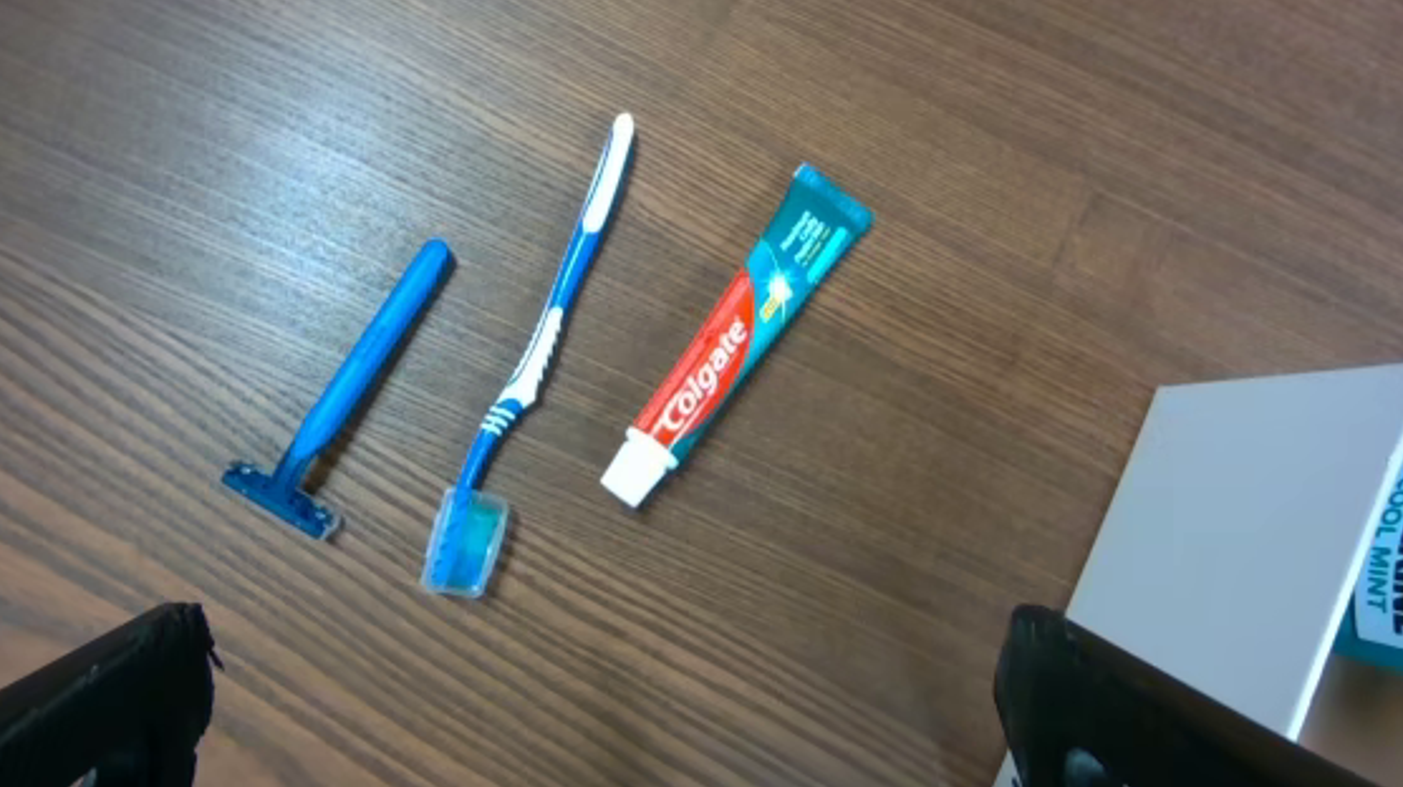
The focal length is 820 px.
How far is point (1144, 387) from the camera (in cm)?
31.9
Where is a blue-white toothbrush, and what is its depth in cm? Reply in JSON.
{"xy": [470, 520], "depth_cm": 28.5}
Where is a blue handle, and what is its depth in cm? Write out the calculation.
Pixel: (415, 288)
Edge pixels: (275, 492), (445, 245)
Apparent size = sqrt((445 - 275)**2 + (492 - 245)**2) = 300 px
Physical size ~ 10.5 cm
Distance from the camera = focal length * physical size / apparent size = 820 * 10.5 / 300 = 28.7 cm
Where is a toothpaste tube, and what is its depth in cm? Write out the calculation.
Pixel: (818, 225)
Edge pixels: (605, 488), (839, 190)
Apparent size = sqrt((839 - 605)**2 + (488 - 190)**2) = 379 px
Physical size ~ 14.4 cm
Distance from the camera = focal length * physical size / apparent size = 820 * 14.4 / 379 = 31.2 cm
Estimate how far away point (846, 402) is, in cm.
31.1
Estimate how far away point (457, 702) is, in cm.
28.9
